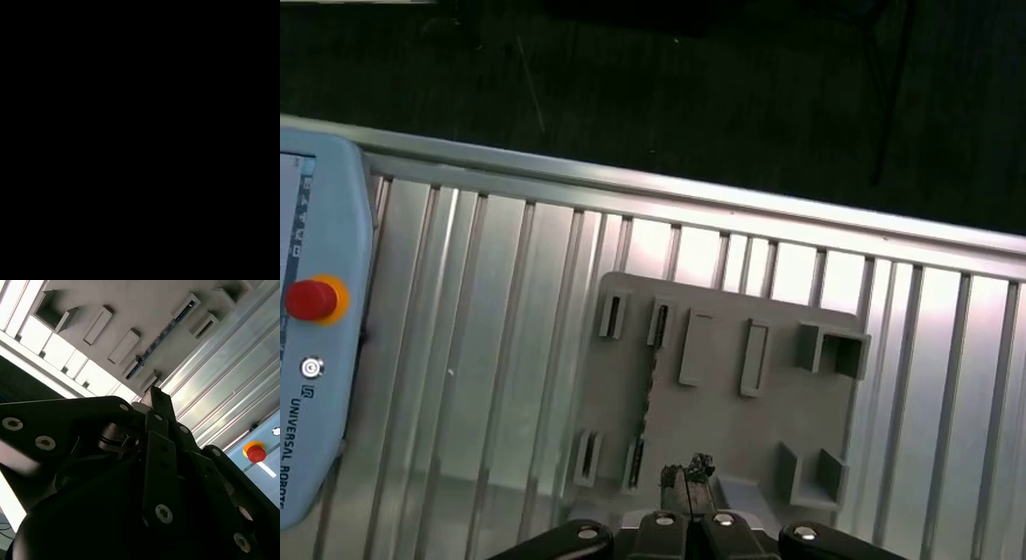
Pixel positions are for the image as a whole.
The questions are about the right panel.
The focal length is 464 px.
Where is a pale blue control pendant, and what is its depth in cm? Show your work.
Pixel: (320, 385)
Edges: (327, 134), (327, 476)
Size in the image = 476 − 134 = 342 px
Actual size ≈ 25.4 cm
Distance = focal length × actual size / size in the image = 464 × 25.4 / 342 = 34.5 cm
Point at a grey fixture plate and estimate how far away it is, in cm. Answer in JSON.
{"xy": [724, 421], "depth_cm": 36.1}
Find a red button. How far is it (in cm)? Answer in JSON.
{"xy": [312, 298], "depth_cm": 31.7}
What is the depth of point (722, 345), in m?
0.362
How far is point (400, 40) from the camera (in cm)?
120.7
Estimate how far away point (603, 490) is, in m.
0.359
